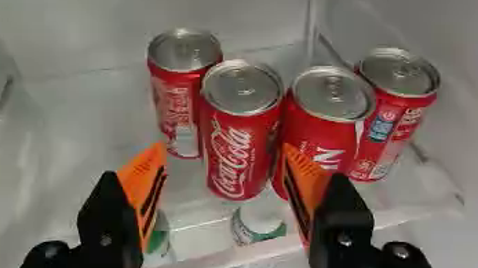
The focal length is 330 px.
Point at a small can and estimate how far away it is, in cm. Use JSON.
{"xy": [181, 54], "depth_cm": 24.1}
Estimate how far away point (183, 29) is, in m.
0.259
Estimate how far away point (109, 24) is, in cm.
37.6
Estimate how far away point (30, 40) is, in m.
0.366
